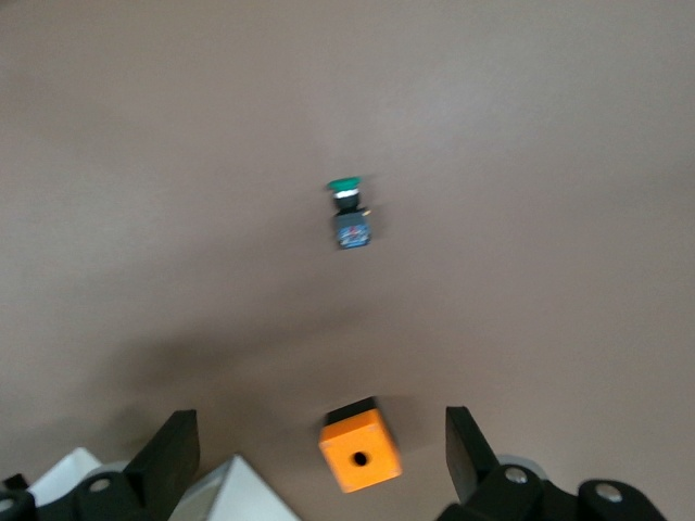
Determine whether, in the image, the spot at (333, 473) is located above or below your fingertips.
Below
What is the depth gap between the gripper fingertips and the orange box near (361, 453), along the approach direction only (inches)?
Around 13.0 inches
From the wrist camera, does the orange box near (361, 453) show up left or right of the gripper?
Right
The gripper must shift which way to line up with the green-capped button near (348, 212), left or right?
Right
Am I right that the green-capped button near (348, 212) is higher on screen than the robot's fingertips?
Yes
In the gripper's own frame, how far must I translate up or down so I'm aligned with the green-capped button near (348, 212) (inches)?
Up by 3.1 inches
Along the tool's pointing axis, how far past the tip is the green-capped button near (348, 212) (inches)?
Around 13.0 inches
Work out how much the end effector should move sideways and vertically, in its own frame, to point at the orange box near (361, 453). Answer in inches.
Right by 1.1 inches, down by 8.5 inches
